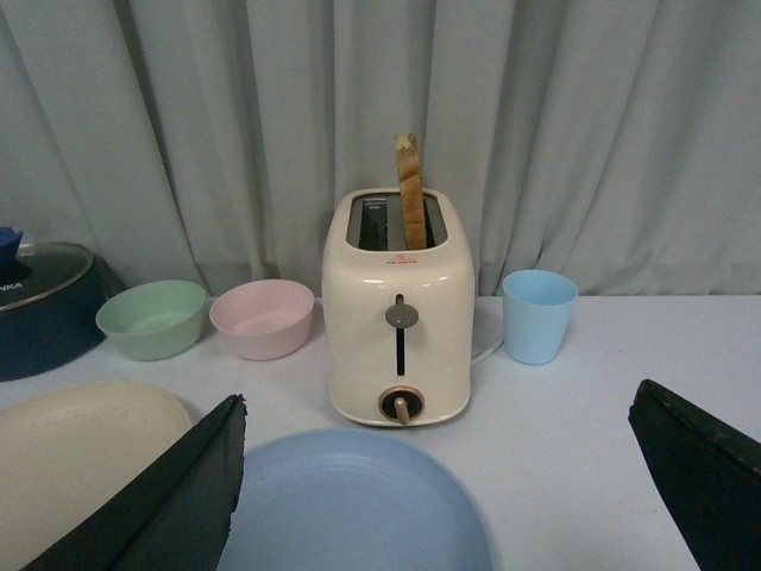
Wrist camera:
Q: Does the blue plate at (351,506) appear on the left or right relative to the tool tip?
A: Left.
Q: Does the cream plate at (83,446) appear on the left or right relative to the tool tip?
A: Left.
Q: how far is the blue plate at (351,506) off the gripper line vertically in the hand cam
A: Down: 251 mm.
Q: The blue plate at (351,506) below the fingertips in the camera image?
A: Yes.
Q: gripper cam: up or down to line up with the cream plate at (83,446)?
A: Down.
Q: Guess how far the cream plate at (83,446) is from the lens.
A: 414 mm.
